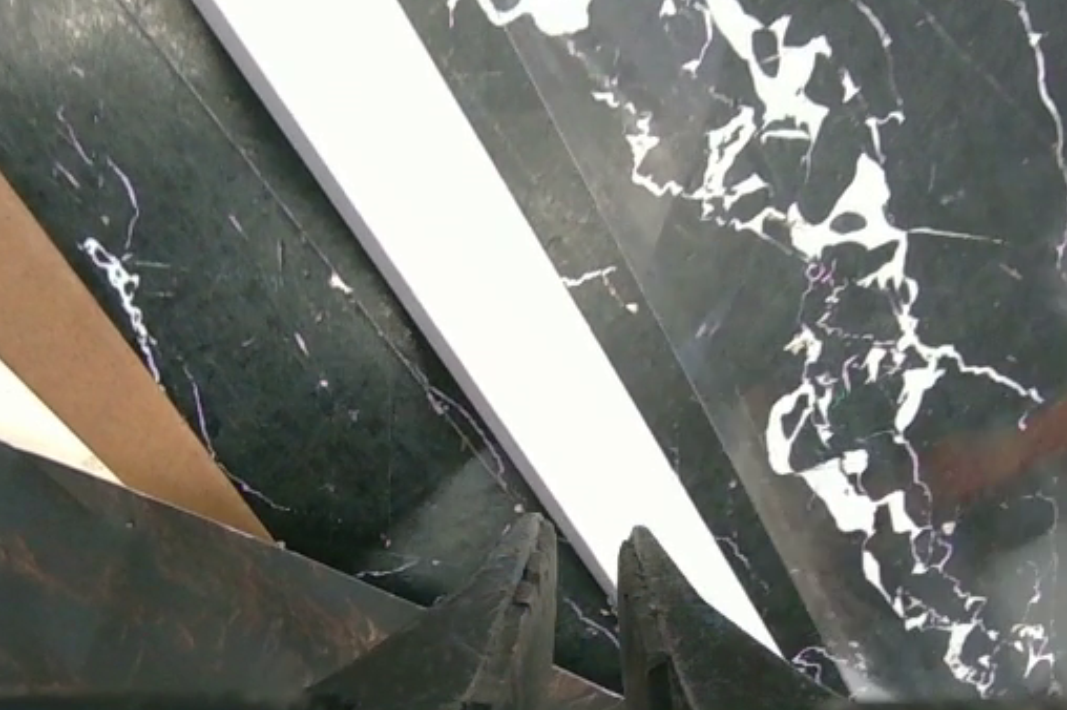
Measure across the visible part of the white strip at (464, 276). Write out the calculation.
Real size ≈ 2.7 cm
Endpoints: (413, 311), (531, 231)
Apparent size = √((531 − 413)² + (311 − 231)²) = 143 px
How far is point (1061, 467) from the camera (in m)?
0.262
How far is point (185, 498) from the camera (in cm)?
15.9
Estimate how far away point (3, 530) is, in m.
0.147
